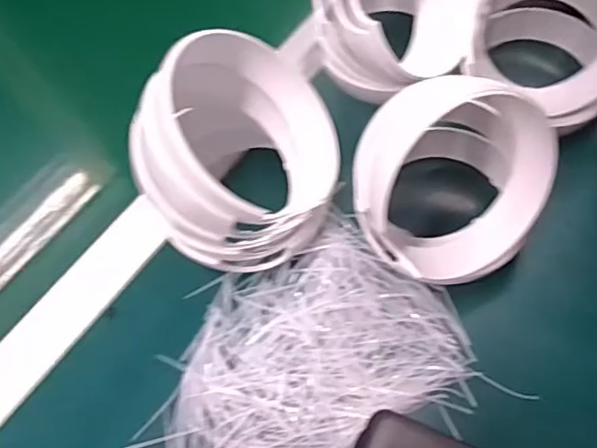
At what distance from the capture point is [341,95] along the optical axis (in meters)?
0.473

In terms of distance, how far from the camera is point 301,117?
38.8 cm

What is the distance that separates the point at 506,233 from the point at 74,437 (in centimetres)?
32.4

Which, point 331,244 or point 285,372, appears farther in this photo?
point 331,244

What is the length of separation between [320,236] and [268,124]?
0.280 feet

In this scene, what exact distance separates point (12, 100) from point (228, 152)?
527 millimetres

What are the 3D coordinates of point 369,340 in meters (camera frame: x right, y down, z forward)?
(0.047, 0.075, 0.360)

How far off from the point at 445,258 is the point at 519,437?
0.386ft

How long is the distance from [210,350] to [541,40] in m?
0.361

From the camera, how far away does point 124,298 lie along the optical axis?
1.316ft

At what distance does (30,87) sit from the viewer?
33.36 inches

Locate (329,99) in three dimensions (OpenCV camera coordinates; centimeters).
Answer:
(2.9, -10.3, 47.5)

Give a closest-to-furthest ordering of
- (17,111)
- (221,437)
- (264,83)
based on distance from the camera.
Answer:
(221,437)
(264,83)
(17,111)

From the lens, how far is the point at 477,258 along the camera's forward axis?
343mm

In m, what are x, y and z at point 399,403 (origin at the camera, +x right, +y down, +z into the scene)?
(0.063, 0.109, 0.336)

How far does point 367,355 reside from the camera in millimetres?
356

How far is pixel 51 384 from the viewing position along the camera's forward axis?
1.284 ft

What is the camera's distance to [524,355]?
355 millimetres

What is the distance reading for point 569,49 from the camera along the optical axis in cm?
44.9

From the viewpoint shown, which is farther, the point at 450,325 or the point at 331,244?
the point at 331,244

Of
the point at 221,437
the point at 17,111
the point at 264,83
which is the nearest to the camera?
the point at 221,437

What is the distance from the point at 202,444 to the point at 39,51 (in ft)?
2.168

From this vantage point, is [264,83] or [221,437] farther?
[264,83]
